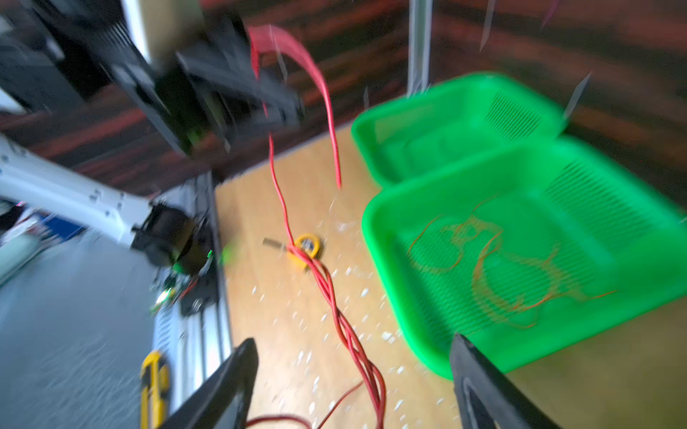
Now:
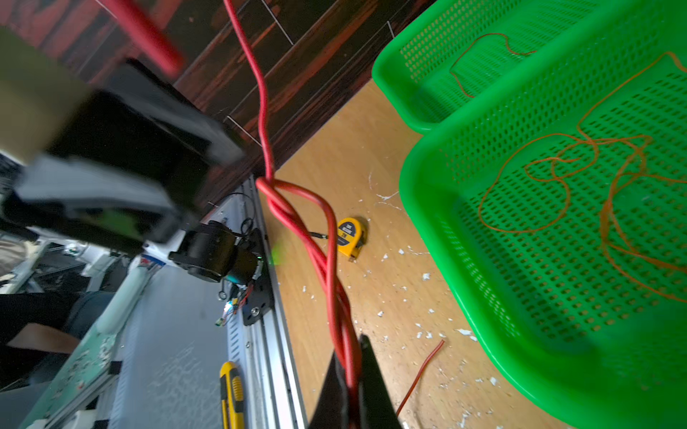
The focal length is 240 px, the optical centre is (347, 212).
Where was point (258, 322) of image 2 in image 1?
[197, 315]
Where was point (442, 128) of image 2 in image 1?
[397, 188]
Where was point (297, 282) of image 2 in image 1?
[248, 282]
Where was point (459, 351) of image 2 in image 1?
[380, 349]
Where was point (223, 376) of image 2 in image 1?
[148, 365]
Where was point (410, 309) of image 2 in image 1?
[349, 315]
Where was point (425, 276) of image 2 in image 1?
[364, 291]
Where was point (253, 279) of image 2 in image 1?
[200, 272]
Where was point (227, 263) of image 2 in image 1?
[184, 249]
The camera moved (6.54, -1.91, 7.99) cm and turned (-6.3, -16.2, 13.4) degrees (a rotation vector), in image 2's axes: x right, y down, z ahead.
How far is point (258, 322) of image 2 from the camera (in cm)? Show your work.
Match in image 1: (197, 315)
Lens distortion: small, but non-square pixels can throw off triangulation
Depth ≈ 44.3 cm
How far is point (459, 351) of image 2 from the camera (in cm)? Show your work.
Match in image 1: (380, 349)
Lens distortion: small, but non-square pixels can throw off triangulation
Depth ≈ 26.4 cm
